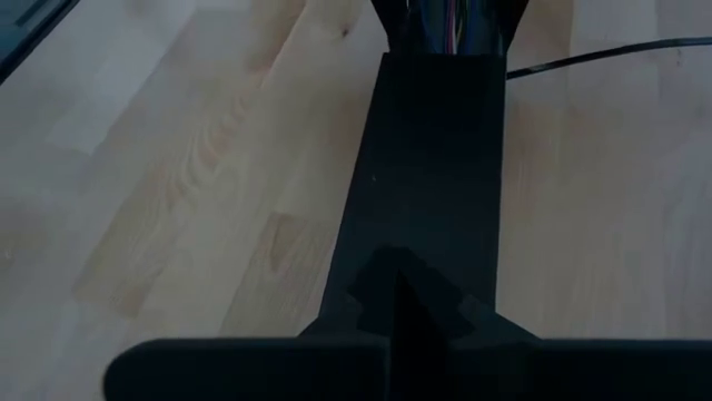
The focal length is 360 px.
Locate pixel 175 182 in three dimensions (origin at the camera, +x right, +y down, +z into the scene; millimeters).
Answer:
(-95, -10, 187)

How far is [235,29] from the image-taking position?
0.220 metres

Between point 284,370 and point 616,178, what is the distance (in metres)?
0.170

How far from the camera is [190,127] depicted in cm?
19.8

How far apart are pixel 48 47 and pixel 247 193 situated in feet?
0.624

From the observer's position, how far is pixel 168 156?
0.193 meters

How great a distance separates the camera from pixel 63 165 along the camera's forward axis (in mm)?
200

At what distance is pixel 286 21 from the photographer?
0.217 meters

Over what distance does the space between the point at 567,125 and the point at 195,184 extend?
18.4 cm

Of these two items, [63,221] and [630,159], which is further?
[63,221]

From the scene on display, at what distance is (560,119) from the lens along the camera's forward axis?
0.168m

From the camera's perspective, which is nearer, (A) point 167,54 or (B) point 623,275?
(B) point 623,275

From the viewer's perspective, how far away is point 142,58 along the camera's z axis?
222 millimetres

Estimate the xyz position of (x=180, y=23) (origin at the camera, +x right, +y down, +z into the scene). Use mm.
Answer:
(-112, -113, 228)

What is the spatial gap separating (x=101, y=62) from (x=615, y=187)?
293mm

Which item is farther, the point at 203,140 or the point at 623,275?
the point at 203,140

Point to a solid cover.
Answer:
[429, 156]

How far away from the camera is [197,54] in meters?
0.217
